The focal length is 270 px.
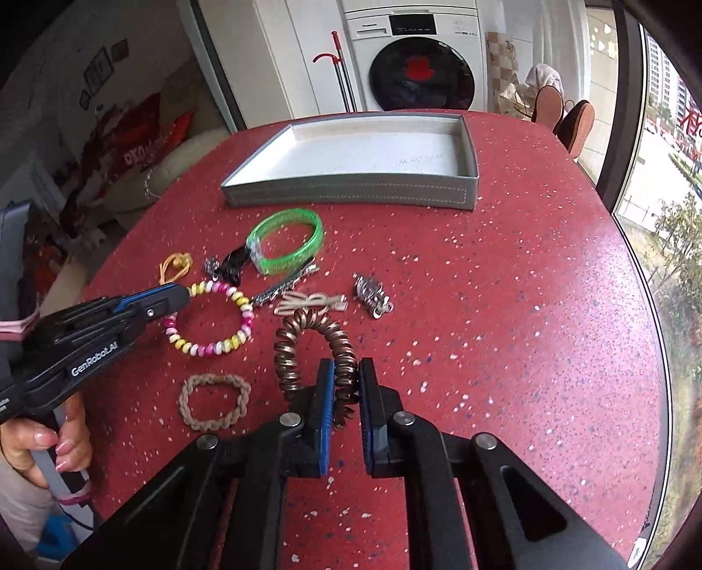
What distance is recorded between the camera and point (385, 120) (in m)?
0.350

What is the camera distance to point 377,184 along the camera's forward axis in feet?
0.773

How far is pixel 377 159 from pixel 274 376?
0.279m

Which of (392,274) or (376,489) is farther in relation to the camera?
(392,274)

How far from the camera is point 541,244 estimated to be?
7.36 inches

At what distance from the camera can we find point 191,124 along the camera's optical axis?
3.918 ft

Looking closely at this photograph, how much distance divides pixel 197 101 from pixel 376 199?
168.8cm

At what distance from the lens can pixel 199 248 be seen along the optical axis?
0.284m

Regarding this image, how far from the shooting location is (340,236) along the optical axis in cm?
23.8

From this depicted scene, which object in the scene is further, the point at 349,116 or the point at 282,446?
the point at 349,116

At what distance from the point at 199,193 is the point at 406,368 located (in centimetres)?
43.3

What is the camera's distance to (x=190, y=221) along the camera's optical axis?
33.6 cm

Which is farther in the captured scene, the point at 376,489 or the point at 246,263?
the point at 246,263

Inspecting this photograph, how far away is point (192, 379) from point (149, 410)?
61 millimetres

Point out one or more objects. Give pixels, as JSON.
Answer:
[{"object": "braided beige bracelet", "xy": [215, 405]}, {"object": "brown spiral hair tie", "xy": [285, 350]}]

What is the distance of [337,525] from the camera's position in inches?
4.29

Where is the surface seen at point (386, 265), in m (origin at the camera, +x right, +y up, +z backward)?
(0.034, 0.027, -0.208)

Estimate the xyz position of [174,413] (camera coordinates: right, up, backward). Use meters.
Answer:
(-0.132, -0.089, -0.167)
